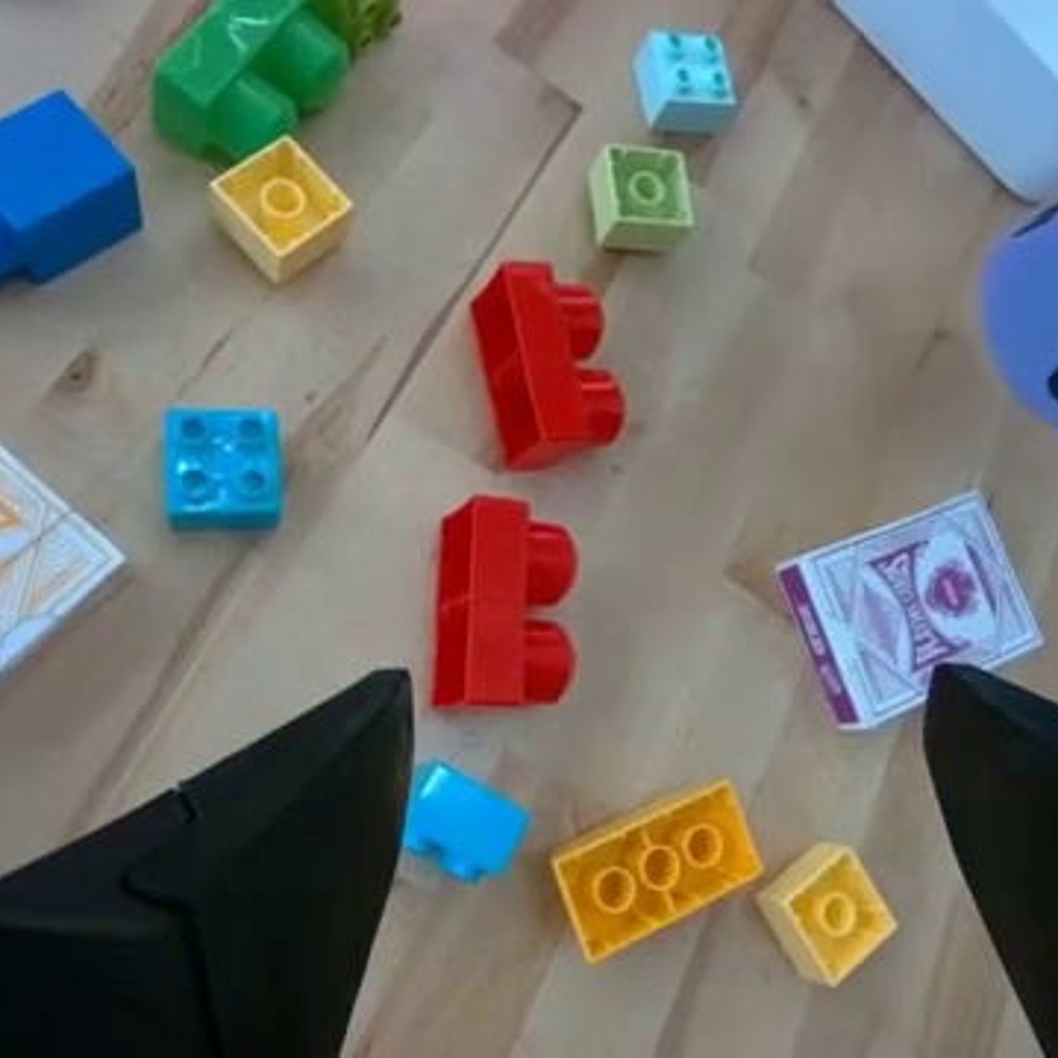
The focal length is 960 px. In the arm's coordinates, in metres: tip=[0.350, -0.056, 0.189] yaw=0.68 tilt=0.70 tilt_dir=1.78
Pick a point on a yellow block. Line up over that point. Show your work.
Yellow block: pixel (653, 871)
Spot straight below the gripper: (394, 760)
Error right in the image ≈ 0.078 m
Error up in the image ≈ -0.034 m
Image right, in the arm's axes = (cos(yaw), sin(yaw)) = (cos(0.68), sin(0.68)) = (0.778, 0.629)
Image up, in the arm's axes = (-sin(yaw), cos(yaw)) = (-0.629, 0.778)
Move = error right · image right + error up · image up = 0.078 · (0.778, 0.629) + (-0.034) · (-0.629, 0.778) = (0.082, 0.023) m
Target = tip + move = (0.350, -0.056) + (0.082, 0.023) = (0.432, -0.033) m
Distance to move = √(0.082² + 0.023²) = 0.085 m
Already lined up (within 0.02 m)? 0.085 ≥ 0.02, so no
